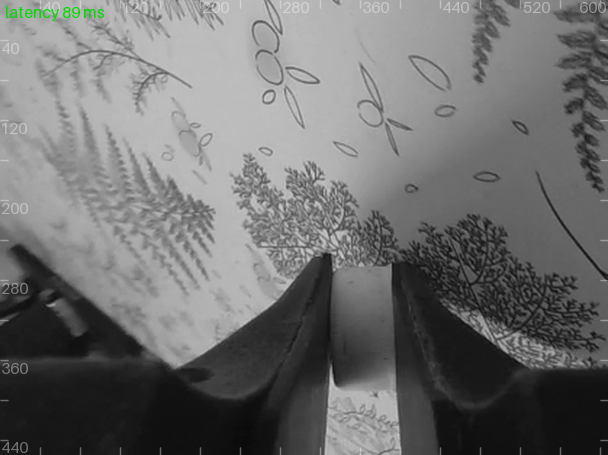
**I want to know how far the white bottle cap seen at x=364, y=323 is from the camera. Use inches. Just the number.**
5.4

